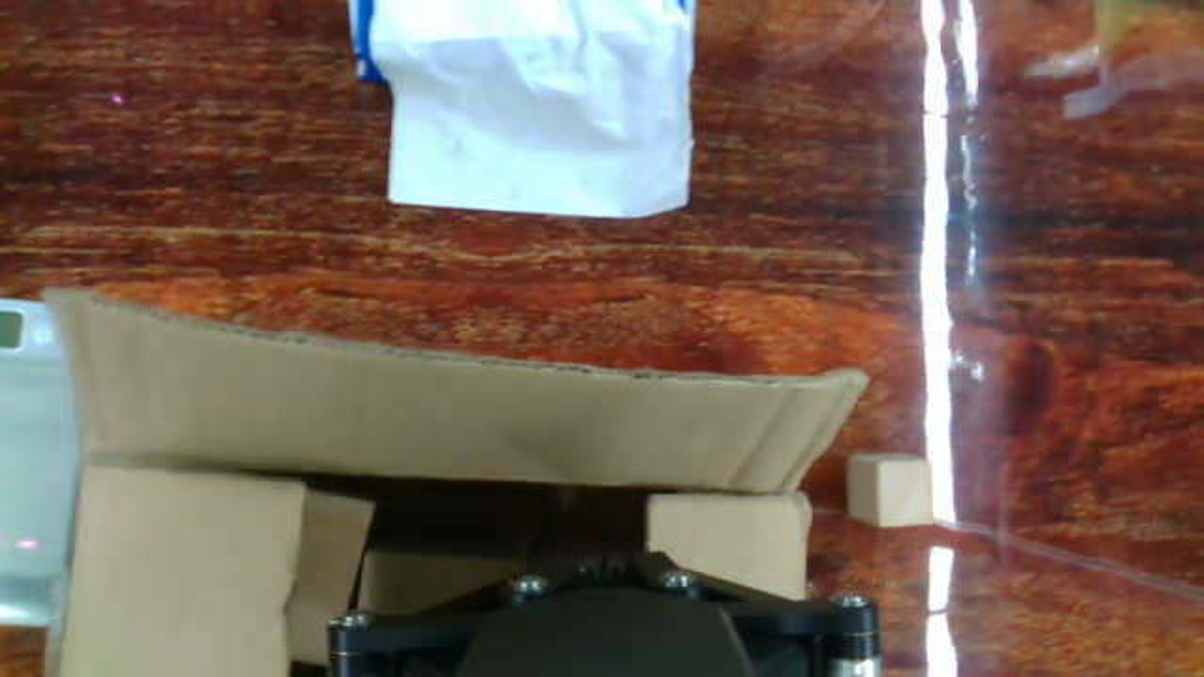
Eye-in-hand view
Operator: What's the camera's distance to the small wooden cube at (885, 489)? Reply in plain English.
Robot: 0.405 meters from the camera.
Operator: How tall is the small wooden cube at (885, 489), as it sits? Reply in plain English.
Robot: Its top is 0.032 meters up.
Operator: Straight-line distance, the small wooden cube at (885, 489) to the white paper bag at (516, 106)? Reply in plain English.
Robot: About 0.246 meters, straight-line.
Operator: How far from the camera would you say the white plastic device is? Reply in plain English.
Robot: Close to 0.336 meters.
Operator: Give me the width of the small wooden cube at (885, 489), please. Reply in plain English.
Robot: I'd estimate 0.039 meters.
